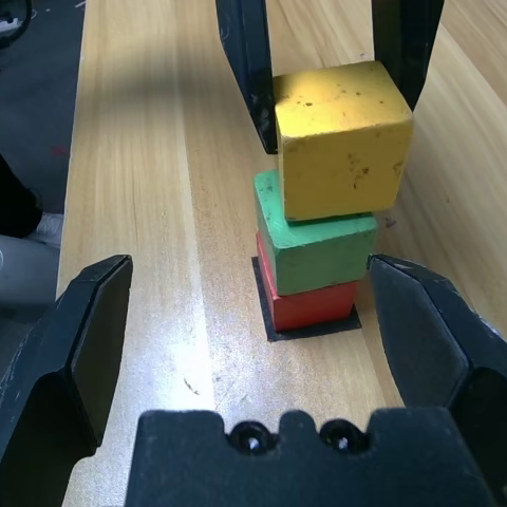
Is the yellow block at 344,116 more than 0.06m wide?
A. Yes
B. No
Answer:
B
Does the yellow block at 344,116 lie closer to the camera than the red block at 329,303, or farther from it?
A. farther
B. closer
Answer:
B
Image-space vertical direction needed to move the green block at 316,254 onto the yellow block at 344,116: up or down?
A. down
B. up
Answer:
B
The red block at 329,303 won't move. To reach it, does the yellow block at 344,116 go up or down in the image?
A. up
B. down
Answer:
B
